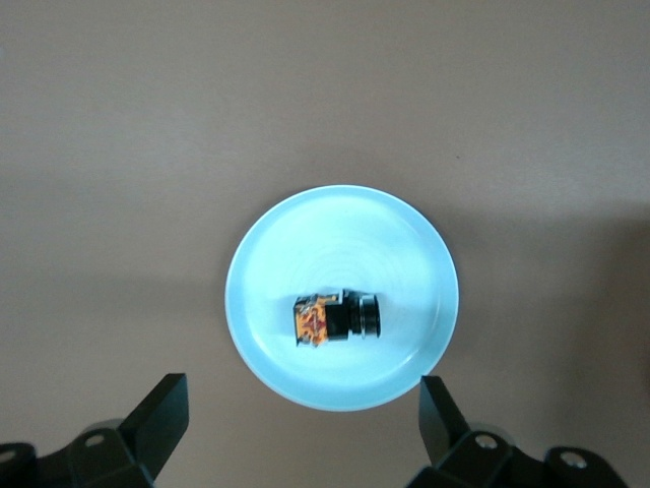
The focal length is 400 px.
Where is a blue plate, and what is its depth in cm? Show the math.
Pixel: (328, 239)
Edge pixels: (225, 298), (457, 298)
Apparent span = 457 − 225 = 232 px
Real span ≈ 18.6 cm
Distance from the camera = focal length × real span ÷ apparent span = 400 × 18.6 ÷ 232 = 32.1 cm
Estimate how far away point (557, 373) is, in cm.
34.5
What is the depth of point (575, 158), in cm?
31.7
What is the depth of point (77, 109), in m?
0.308
